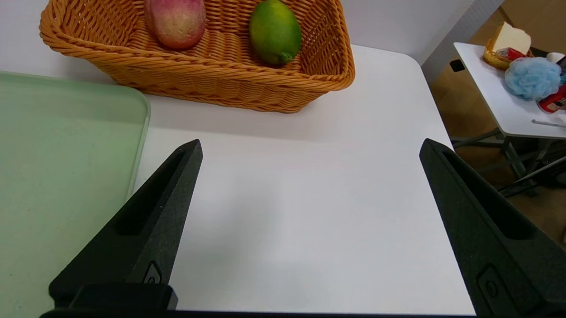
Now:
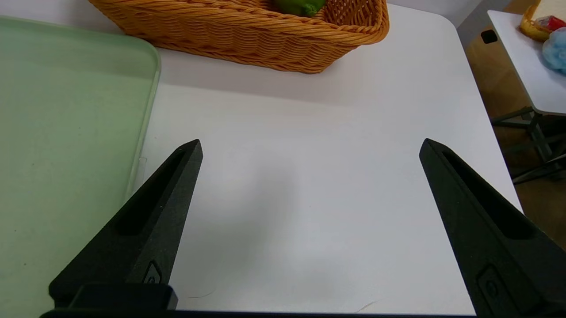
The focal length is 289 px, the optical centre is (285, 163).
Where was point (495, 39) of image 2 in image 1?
[462, 67]
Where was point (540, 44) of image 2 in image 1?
[502, 72]
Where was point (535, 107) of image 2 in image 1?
[503, 130]
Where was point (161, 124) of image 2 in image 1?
[150, 166]
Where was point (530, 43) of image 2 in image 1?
[494, 71]
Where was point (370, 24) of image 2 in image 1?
[339, 71]
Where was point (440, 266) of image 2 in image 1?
[413, 289]
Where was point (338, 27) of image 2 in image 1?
[310, 77]
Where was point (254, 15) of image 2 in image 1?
[235, 69]
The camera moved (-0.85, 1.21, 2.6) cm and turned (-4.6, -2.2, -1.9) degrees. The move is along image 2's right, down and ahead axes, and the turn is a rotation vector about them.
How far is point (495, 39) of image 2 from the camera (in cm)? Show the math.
Match in image 1: (462, 67)
Lens distortion: small
Without the rotation = (462, 67) rotated by (4.6, 2.2, 1.9) degrees = (487, 44)
Shift in x = 487 − 495 = -8 px, too small to triangulate
Estimated depth ≈ 99.2 cm
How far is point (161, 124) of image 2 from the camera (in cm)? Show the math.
Match in image 1: (150, 166)
Lens distortion: small
Without the rotation = (150, 166) rotated by (4.6, 2.2, 1.9) degrees = (163, 139)
Shift in y = 139 − 124 = 15 px
Pixels from centre = 139 − 163 = -24 px
Depth = (focal length × move down − pixels from centre × move ahead) / shift = (289 × 1.21 − (-24) × 2.6) / 15 = (349.69 − (-62.4)) / 15 = 412.09 / 15 = 27.5 cm
